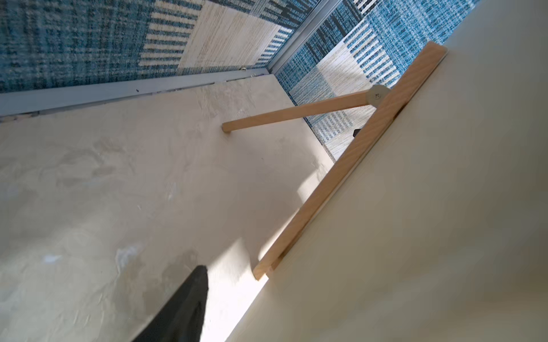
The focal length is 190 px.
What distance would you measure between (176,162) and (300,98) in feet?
1.60

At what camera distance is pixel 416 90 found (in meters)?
0.14

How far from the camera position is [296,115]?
0.780 feet

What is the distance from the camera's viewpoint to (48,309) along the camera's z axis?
0.13 meters

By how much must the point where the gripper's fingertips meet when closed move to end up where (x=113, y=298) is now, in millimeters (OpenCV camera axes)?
(-123, 50, 59)

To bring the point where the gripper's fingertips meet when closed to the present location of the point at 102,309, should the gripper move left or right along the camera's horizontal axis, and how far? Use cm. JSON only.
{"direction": "left", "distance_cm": 12.6}

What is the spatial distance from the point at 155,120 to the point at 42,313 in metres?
0.19

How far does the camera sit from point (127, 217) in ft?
0.60

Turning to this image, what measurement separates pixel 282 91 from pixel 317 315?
533 mm

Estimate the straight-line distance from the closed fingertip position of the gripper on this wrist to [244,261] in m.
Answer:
0.16

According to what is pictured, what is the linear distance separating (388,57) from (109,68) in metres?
0.57

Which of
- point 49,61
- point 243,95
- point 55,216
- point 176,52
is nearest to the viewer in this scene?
point 55,216

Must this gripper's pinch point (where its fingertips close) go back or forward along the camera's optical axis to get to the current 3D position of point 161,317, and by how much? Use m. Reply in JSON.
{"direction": "back", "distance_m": 0.032}

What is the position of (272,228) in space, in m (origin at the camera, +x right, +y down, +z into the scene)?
(0.011, 0.092, 0.298)

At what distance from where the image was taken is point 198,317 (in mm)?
69

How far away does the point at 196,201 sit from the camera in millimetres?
237

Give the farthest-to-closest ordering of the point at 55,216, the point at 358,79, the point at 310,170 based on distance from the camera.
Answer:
1. the point at 358,79
2. the point at 310,170
3. the point at 55,216

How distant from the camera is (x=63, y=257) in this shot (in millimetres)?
147

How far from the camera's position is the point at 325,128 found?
0.62m

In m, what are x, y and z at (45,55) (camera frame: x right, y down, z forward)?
(-0.210, -0.100, 0.182)

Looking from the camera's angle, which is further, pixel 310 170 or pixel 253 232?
pixel 310 170

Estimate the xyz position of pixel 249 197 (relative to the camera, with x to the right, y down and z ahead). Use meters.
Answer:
(-0.024, 0.046, 0.296)

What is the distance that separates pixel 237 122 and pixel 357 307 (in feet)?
0.88

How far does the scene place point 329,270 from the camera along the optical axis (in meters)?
0.09

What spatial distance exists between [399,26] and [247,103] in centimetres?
39.4

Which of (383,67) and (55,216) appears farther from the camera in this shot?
(383,67)

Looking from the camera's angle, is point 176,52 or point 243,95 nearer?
point 176,52
